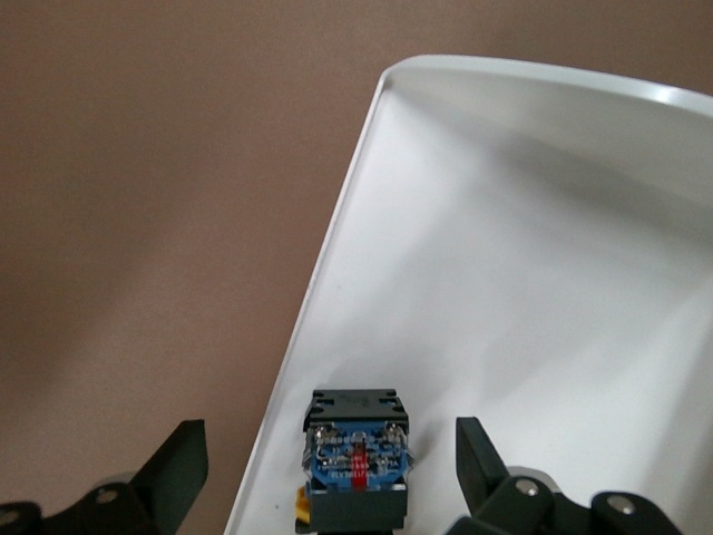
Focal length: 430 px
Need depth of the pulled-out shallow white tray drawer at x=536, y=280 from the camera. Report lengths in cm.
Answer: 17.5 cm.
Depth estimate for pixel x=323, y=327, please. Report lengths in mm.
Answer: 170 mm.
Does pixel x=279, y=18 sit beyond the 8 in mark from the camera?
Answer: Yes.
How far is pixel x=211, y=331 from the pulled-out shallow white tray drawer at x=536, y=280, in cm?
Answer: 22.4 cm.
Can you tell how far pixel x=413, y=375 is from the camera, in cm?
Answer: 17.4 cm.
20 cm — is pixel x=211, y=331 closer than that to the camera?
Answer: No.
